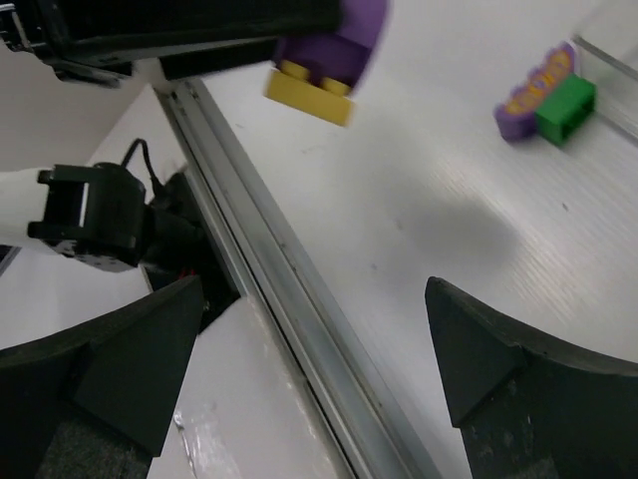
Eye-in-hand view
### Sideways, where's the metal rail at pixel column 289, row 299 compared to the fingertips?
From here, 3.0 cm left.

### Are my fingertips within 4.3 cm of the purple lego at pixel column 334, row 45?
no

### Forward gap along the gripper's axis between gripper tips and the metal rail at pixel column 289, row 299?
Approximately 10.7 cm.

